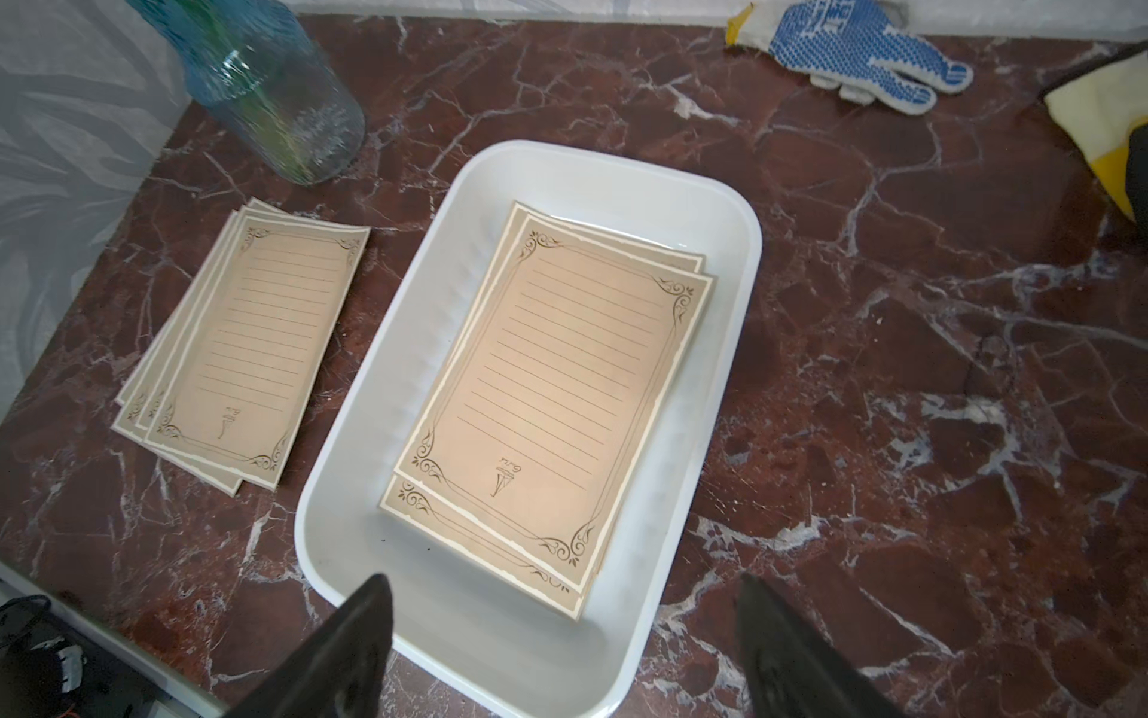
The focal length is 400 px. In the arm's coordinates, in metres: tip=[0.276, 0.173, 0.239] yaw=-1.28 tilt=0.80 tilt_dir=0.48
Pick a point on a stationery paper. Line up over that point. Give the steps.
Stationery paper: at (528, 437)
Going straight down, the gripper lands at: (622, 533)
Gap right in the image ≈ -0.076 m
Gap up in the image ≈ 0.069 m
Image right, in the arm's axes = (cos(yaw), sin(yaw)) = (cos(-1.28), sin(-1.28)) = (0.287, -0.958)
Image up, in the arm's axes = (-sin(yaw), cos(yaw)) = (0.958, 0.287)
Move = gap right × image right + gap up × image up = -0.076 × (0.287, -0.958) + 0.069 × (0.958, 0.287) = (0.044, 0.093) m
New position = tip + move = (0.276, 0.173) + (0.044, 0.093) = (0.320, 0.266) m
Length of the move = √(0.044² + 0.093²) = 0.103 m
Lined up already (within 0.02 m)? 0.103 ≥ 0.02, so no
